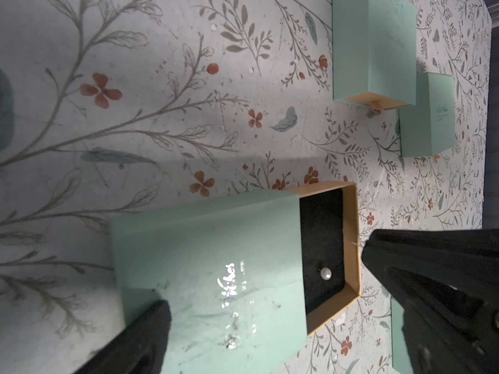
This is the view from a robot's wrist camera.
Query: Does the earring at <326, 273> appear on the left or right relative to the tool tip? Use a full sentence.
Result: In this image, the earring at <326, 273> sits on the gripper's right.
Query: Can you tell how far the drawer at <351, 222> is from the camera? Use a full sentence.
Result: Looking through the camera, the drawer at <351, 222> is about 17.8 cm away.
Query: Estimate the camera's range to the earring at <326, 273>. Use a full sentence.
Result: The depth of the earring at <326, 273> is 17.3 cm.
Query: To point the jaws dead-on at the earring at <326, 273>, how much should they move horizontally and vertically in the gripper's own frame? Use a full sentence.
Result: The sideways and vertical offset from the gripper's axis to the earring at <326, 273> is 3.1 cm right and 4.9 cm down.
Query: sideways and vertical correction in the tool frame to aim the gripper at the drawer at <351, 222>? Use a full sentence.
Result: To center the drawer at <351, 222> on the tool axis, the gripper moves 5.0 cm right and 2.0 cm down.
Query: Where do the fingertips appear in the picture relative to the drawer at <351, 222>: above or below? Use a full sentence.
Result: The fingertips appear below the drawer at <351, 222> in the picture.
